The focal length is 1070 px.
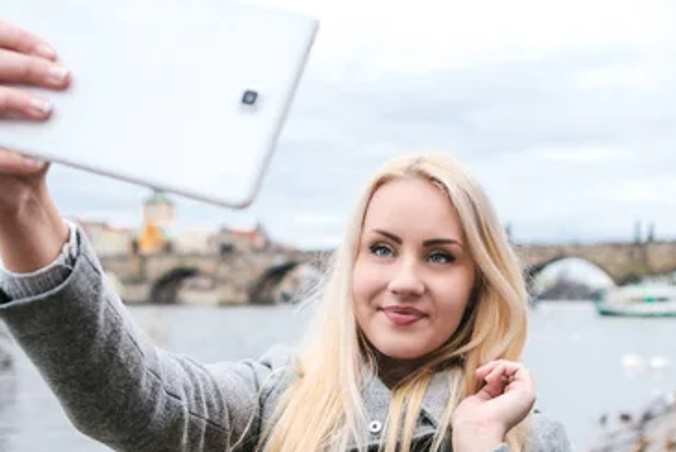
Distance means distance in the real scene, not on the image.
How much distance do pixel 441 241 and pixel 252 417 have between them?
0.38 meters

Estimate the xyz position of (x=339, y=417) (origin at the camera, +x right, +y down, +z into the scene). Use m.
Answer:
(0.00, 0.27, 1.52)

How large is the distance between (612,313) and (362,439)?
5256cm

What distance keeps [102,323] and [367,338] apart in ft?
1.52

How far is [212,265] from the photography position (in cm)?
6069

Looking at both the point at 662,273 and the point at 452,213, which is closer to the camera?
the point at 452,213

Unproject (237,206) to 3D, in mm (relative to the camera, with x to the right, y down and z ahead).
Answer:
(-94, -18, 1021)

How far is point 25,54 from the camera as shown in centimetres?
105

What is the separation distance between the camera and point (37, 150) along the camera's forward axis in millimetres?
1024

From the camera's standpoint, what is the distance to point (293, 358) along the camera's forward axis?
1.67 metres

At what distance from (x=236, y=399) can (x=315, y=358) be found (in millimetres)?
135

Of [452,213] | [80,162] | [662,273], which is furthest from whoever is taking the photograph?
[662,273]

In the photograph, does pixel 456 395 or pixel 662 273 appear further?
pixel 662 273

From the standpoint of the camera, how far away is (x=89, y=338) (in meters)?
1.25

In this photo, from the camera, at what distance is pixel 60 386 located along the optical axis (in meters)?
1.28

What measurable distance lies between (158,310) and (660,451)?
51.8 metres

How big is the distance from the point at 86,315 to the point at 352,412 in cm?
44

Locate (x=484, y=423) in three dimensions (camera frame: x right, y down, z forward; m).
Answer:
(0.19, 0.26, 1.39)

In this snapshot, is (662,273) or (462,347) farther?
(662,273)

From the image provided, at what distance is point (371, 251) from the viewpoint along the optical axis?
1.58 meters

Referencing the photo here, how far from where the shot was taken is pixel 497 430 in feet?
4.52

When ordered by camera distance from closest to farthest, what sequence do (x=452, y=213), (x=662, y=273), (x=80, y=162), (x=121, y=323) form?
(x=80, y=162)
(x=121, y=323)
(x=452, y=213)
(x=662, y=273)

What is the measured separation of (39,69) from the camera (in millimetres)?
1035
